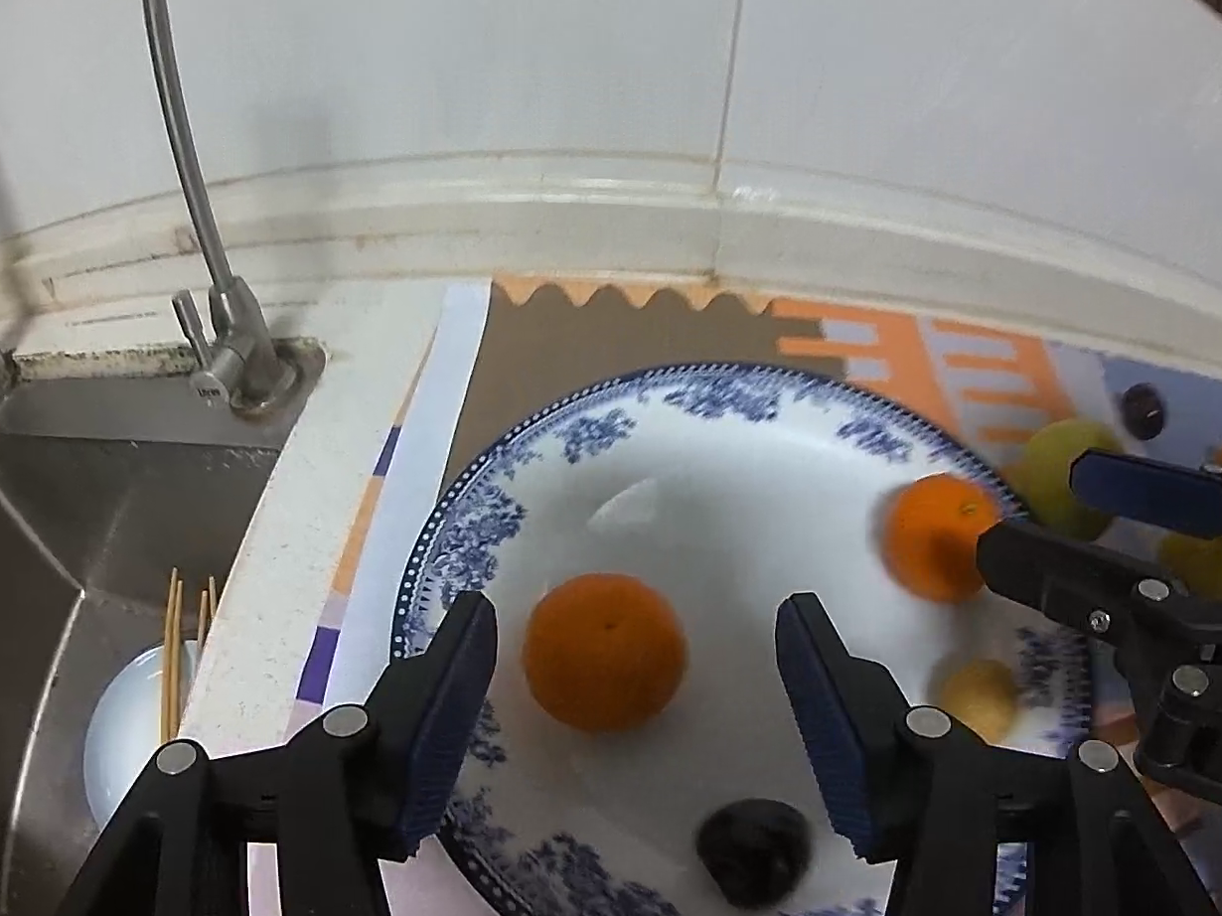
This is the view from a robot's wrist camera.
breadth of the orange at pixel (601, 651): 4 centimetres.
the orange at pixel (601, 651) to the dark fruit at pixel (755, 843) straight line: 6 centimetres.
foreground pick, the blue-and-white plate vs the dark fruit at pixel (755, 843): The dark fruit.
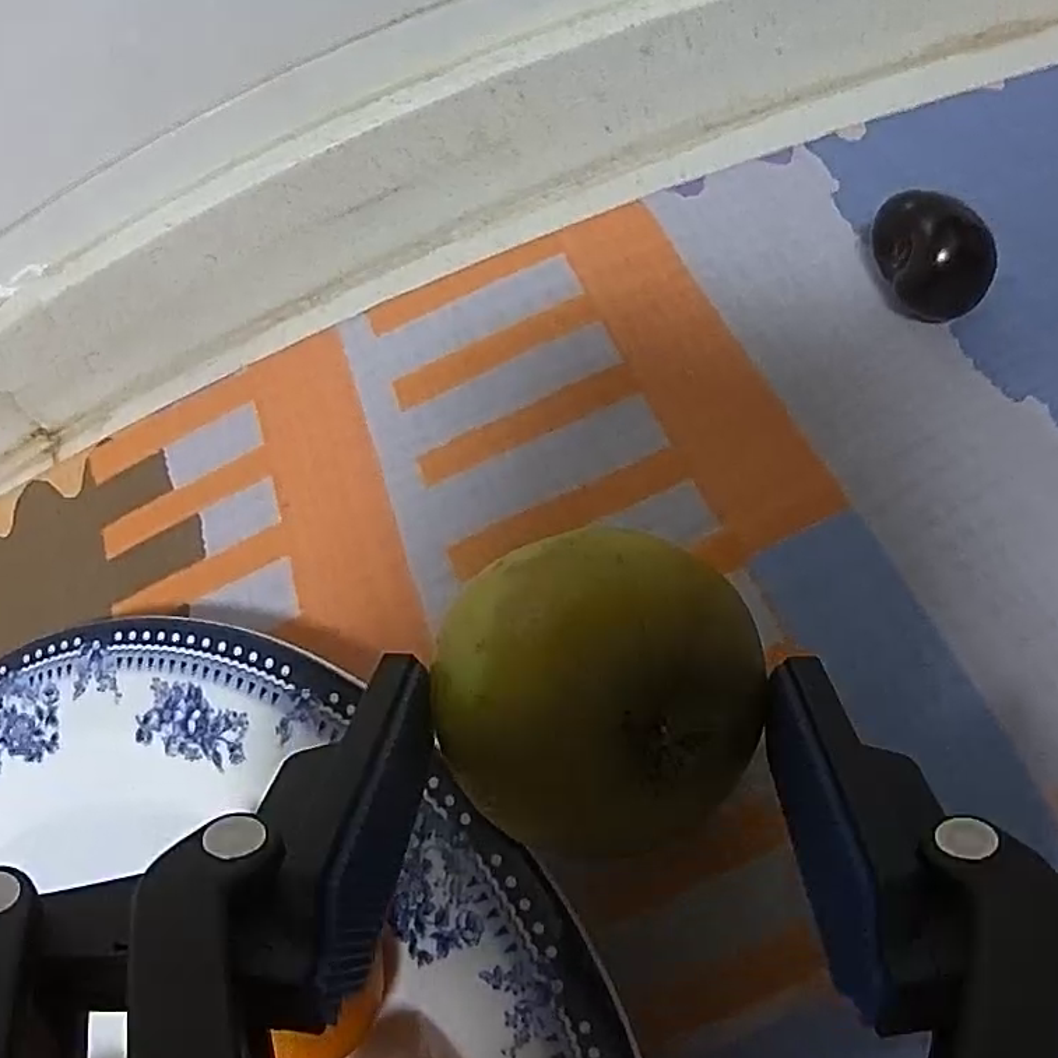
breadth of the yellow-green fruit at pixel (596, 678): 5 centimetres.
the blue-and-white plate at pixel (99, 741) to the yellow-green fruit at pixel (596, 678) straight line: 12 centimetres.
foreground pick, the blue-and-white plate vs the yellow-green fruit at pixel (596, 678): The yellow-green fruit.
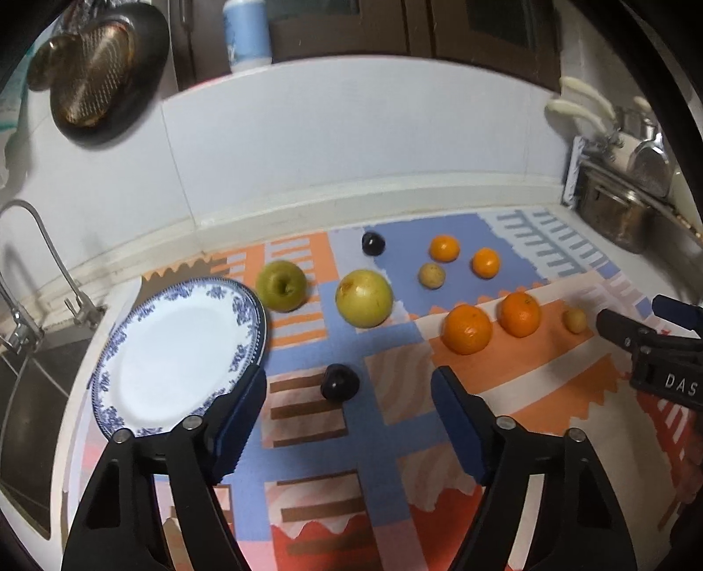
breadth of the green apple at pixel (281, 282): 5 centimetres.
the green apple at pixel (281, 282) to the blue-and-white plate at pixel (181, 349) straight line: 12 centimetres.
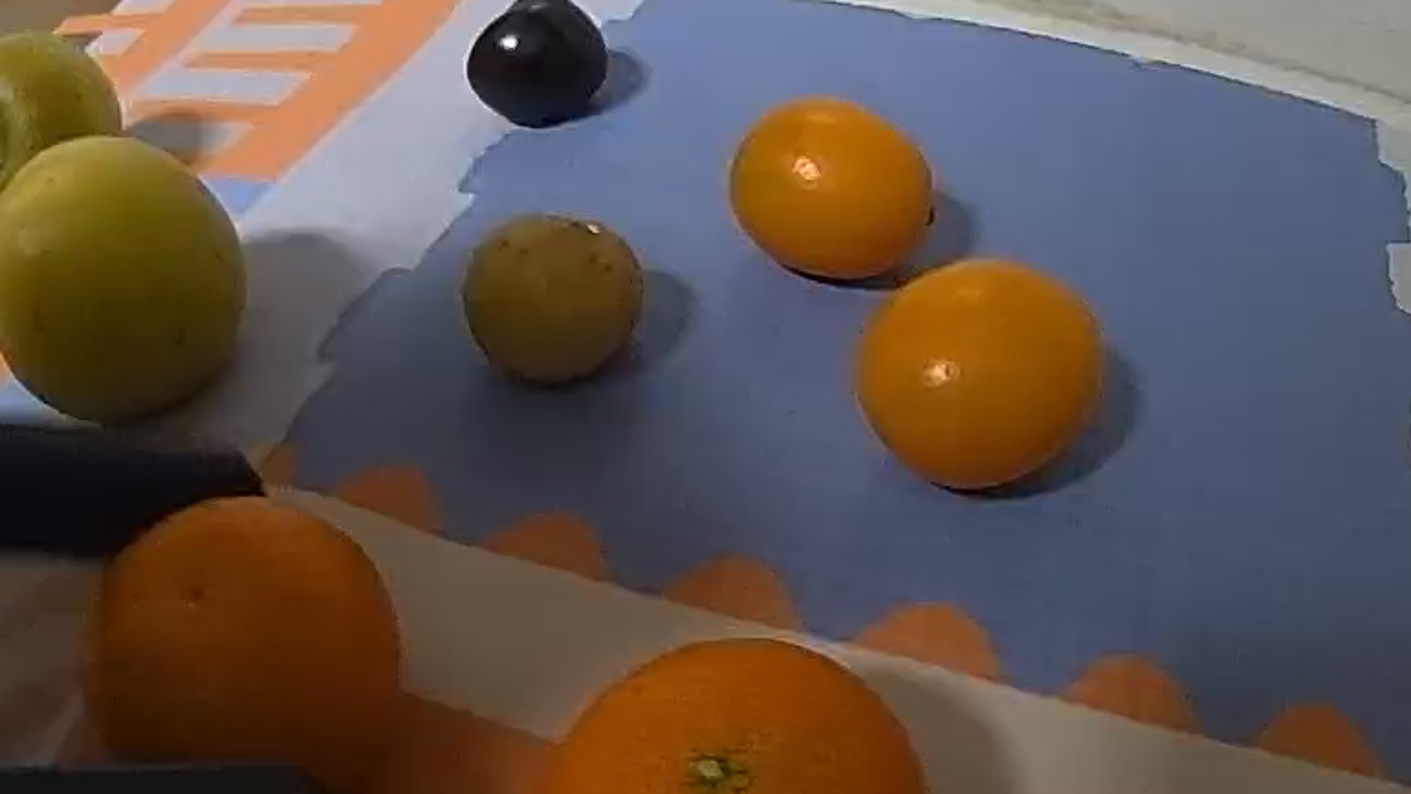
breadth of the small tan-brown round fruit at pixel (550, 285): 3 centimetres.
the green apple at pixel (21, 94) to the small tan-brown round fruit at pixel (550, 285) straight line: 14 centimetres.
